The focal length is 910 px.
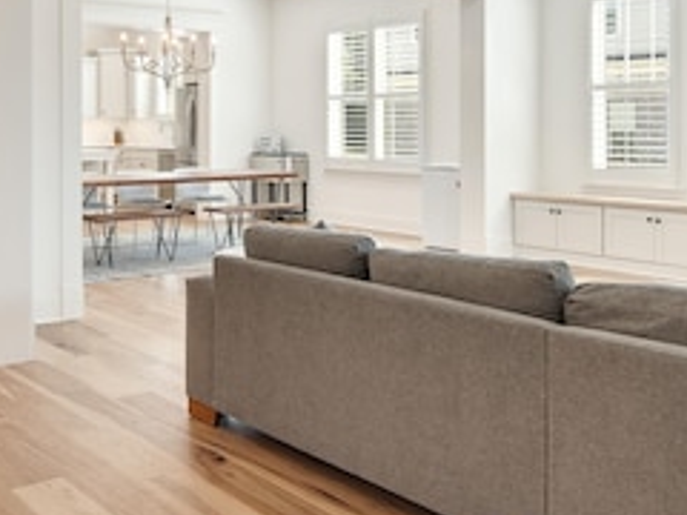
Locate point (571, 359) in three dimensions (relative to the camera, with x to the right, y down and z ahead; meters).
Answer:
(0.56, 0.24, 2.38)

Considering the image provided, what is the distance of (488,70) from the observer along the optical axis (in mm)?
7696

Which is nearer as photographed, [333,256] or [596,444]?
[596,444]

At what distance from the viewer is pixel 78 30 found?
5492 millimetres

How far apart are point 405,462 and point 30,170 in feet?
8.66

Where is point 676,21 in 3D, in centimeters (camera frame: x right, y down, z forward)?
(256, -185, 720)

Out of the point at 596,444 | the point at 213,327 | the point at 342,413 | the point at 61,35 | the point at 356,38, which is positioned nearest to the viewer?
the point at 596,444

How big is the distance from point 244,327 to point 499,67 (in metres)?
5.01

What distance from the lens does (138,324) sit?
18.0ft

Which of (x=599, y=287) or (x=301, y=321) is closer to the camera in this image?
(x=599, y=287)

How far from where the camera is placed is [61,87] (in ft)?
17.6

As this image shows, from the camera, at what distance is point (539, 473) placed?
248 centimetres

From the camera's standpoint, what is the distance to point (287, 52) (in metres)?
10.8

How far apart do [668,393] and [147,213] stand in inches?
244

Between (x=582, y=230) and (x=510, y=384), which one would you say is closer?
(x=510, y=384)

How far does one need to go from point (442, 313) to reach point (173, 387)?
6.38ft

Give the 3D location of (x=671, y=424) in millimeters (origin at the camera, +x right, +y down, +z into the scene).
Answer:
(731, 367, 2200)

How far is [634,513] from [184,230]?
8.16 metres

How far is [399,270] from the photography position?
2.94 m

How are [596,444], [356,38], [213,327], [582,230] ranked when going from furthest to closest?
[356,38], [582,230], [213,327], [596,444]

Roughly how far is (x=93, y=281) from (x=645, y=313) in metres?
5.22

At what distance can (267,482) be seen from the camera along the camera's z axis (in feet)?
10.4

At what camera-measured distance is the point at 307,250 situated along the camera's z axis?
3.28 metres
